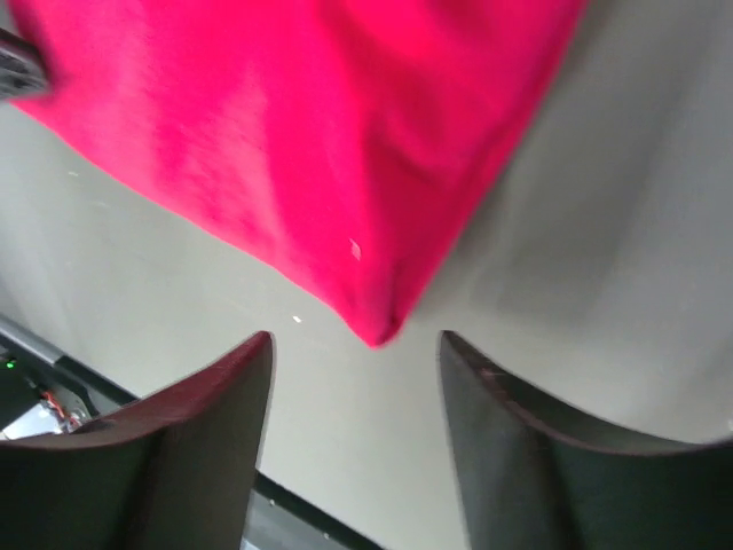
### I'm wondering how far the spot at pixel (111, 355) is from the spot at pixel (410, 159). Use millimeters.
342 millimeters

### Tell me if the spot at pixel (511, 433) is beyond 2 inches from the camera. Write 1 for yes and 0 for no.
1

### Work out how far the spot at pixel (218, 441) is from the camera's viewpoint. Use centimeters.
Roughly 9.2 centimeters from the viewpoint.

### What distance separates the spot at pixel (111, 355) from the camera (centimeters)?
The spot at pixel (111, 355) sits about 36.7 centimeters away.

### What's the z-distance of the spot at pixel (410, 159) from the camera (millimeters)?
Estimated at 125 millimeters.

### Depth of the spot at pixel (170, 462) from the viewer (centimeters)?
Somewhere near 6.9 centimeters.

